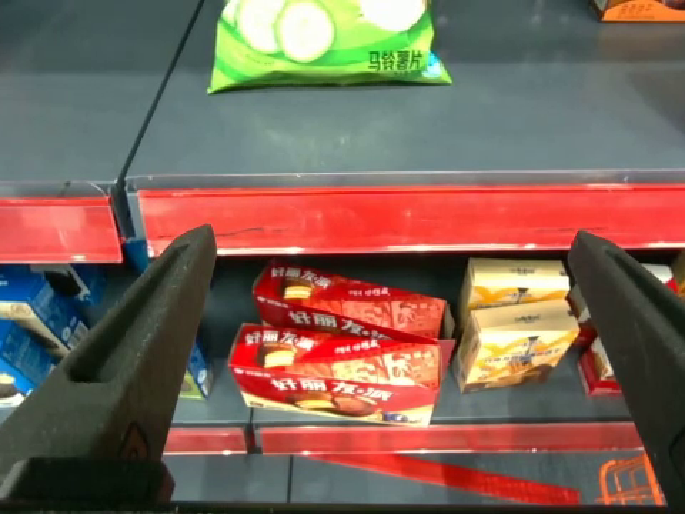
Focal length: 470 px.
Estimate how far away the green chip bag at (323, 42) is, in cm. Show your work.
Actual span: about 14.7 cm
Opposite edges: (216, 46), (431, 38)
Apparent span = sqrt((431 - 216)^2 + (46 - 38)^2) = 215 px
Distance = focal length * actual span / apparent span = 470 * 14.7 / 215 = 32.1 cm
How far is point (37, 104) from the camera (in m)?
0.32
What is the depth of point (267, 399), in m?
0.56
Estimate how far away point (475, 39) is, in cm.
40.7
